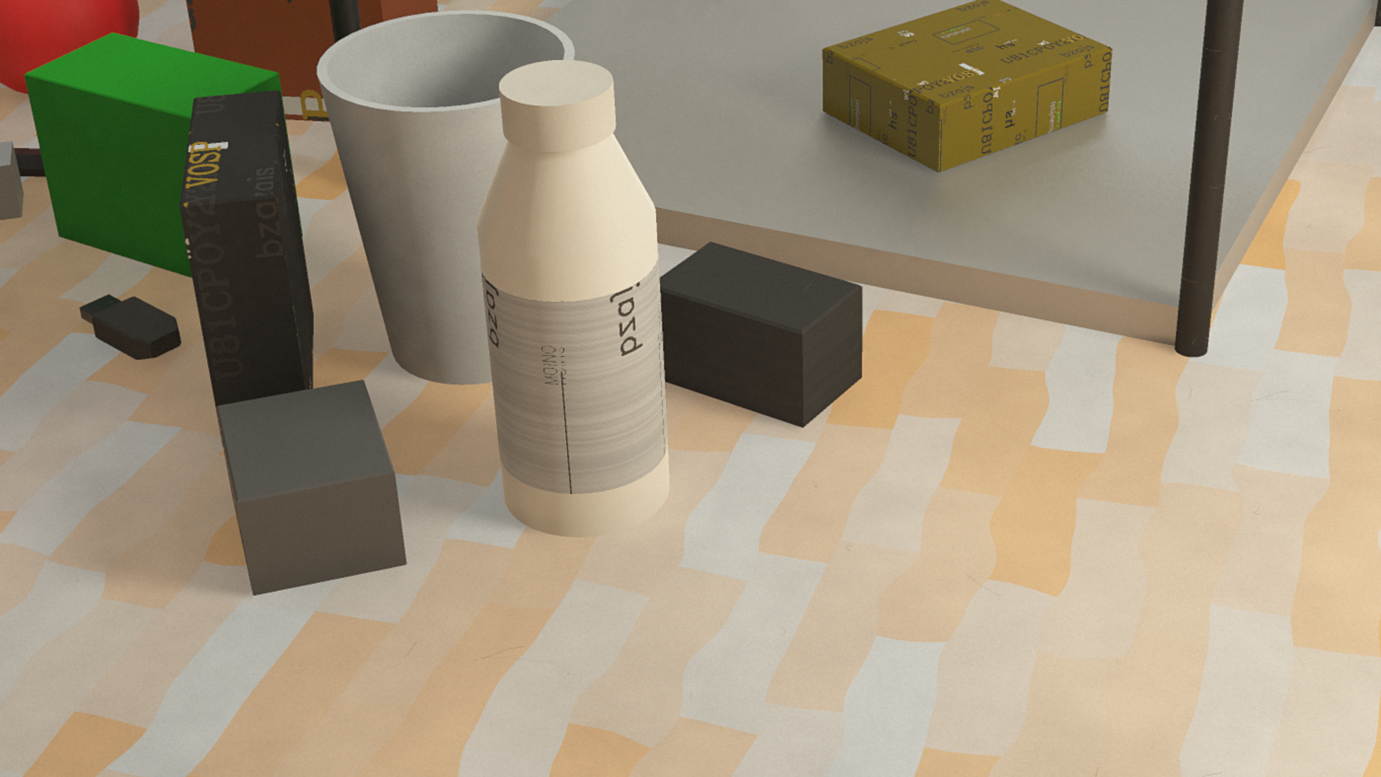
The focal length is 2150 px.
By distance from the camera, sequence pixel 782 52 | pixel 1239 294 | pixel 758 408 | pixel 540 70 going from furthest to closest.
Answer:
pixel 782 52 → pixel 1239 294 → pixel 758 408 → pixel 540 70

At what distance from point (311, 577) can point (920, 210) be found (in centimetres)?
26.4

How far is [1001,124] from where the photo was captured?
77.7cm

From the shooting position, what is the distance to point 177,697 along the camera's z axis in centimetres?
55.7

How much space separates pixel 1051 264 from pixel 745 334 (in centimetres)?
12.0

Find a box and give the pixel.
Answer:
[247, 247]

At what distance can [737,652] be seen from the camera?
22.22 inches

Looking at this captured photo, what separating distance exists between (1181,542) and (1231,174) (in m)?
0.208

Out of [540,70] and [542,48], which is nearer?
[540,70]

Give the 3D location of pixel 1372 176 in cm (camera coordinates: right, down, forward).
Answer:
(24.9, -7.7, 78.6)

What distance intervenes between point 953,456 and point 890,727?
125 millimetres

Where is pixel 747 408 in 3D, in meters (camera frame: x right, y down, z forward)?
(0.018, 0.006, 0.665)

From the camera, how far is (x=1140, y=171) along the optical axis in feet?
2.509

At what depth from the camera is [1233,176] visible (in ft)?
2.487

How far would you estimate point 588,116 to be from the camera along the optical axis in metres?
0.556

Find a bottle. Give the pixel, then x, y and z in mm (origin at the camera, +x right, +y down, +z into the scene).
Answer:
(572, 310), at (-31, -21, 572)

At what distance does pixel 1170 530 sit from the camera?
1.979 ft

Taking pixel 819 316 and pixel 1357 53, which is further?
pixel 1357 53

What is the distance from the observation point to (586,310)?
1.879 ft
